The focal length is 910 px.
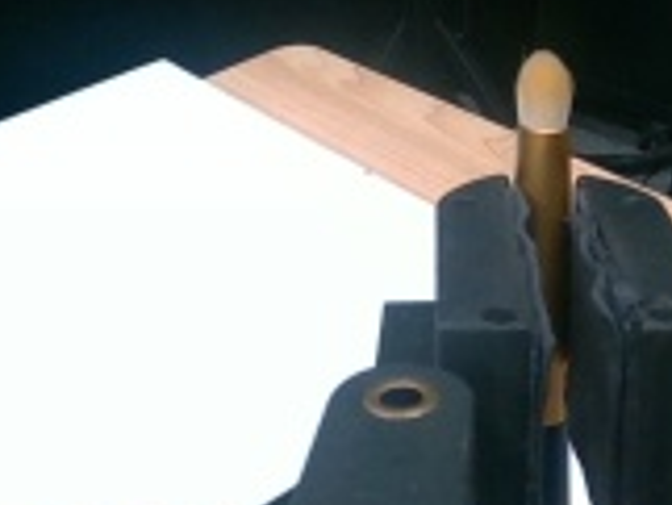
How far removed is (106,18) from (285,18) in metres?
0.304

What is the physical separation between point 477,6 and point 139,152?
1.147m

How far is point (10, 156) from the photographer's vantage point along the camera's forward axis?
0.489 metres

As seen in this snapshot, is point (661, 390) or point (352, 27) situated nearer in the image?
point (661, 390)

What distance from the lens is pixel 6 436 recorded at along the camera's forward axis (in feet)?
1.094

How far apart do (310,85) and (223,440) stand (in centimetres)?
30.6

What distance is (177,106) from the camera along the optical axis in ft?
1.704

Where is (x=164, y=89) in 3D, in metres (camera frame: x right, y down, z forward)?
(-0.097, -0.094, 0.536)

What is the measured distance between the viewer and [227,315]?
370 millimetres

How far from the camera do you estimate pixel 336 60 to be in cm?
59.9

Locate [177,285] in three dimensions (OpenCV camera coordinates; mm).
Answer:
(-64, 13, 388)

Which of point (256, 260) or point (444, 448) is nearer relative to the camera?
point (444, 448)

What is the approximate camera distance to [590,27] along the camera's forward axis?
1588mm

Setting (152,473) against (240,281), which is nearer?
(152,473)

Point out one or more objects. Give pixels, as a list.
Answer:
- thin brush (544, 148)

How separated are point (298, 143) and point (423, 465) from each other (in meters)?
0.416

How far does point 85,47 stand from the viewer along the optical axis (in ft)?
3.747

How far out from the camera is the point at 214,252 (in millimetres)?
405
